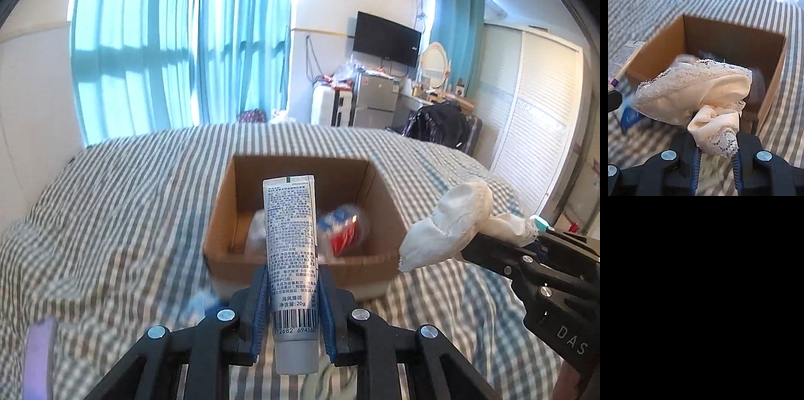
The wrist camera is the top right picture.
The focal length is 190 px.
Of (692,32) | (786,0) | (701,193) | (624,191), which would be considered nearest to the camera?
(624,191)

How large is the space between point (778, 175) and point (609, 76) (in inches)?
6.54

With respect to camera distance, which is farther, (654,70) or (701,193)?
(654,70)

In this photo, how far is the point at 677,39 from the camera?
390 millimetres

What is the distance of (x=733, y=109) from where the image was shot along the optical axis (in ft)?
0.356

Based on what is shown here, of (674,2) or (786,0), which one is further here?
(786,0)

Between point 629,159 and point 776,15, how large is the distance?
0.537 metres

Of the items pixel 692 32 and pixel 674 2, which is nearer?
pixel 692 32

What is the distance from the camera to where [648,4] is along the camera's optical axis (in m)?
0.648

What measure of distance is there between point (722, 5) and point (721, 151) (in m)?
0.587

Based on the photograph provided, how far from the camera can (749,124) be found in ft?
0.741

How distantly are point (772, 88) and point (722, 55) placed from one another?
0.175 metres

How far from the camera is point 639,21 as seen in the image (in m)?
0.574

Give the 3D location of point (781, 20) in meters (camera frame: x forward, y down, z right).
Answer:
(0.504, -0.220, 0.220)

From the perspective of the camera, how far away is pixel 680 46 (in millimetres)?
413

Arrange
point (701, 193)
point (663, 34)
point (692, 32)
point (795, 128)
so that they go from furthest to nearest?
point (692, 32) → point (663, 34) → point (795, 128) → point (701, 193)

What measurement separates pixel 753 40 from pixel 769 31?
38 millimetres

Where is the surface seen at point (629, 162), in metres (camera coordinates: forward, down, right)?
(0.284, 0.106, -0.122)

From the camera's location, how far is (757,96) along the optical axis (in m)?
0.314

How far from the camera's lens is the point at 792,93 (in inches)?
14.00

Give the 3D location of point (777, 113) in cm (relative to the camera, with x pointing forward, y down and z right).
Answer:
(33.4, 3.0, 12.7)

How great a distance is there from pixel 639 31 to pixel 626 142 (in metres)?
0.339

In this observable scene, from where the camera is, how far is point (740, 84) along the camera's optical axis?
116 millimetres
